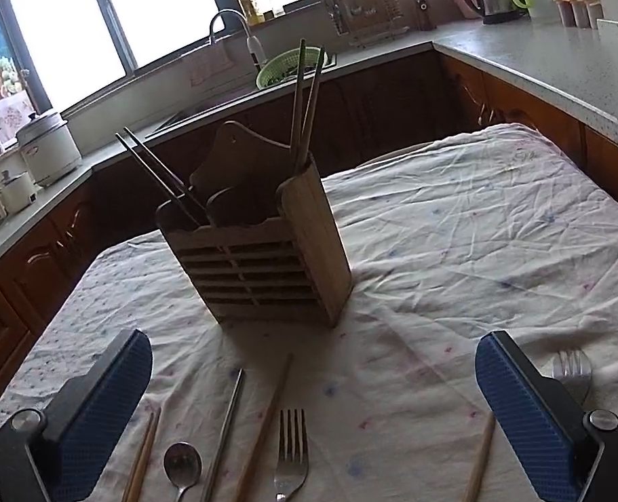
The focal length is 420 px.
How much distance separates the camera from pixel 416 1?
1466 mm

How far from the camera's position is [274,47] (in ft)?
5.809

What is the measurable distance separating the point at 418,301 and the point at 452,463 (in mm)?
161

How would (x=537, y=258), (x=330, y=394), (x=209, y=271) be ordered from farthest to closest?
1. (x=209, y=271)
2. (x=537, y=258)
3. (x=330, y=394)

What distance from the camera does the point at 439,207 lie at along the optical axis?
1.549 feet

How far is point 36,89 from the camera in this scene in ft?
6.773

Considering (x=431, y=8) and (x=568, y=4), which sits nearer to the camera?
(x=568, y=4)

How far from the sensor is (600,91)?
0.454m

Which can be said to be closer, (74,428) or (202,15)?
(74,428)

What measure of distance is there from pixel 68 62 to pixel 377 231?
245.3 cm

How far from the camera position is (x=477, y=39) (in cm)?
103.1

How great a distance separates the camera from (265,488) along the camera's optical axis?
256 mm

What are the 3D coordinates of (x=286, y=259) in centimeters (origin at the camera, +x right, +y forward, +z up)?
(-1.8, 34.7, -0.7)

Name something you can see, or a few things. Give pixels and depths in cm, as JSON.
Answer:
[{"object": "fork", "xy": [282, 486], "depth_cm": 25.3}, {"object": "wooden holder", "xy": [265, 255], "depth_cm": 35.2}]

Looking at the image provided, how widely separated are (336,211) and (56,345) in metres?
0.445

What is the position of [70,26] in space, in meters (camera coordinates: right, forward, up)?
(-1.432, 1.920, 1.295)

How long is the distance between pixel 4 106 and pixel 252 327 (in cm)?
236.8

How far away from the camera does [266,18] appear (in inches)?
68.66
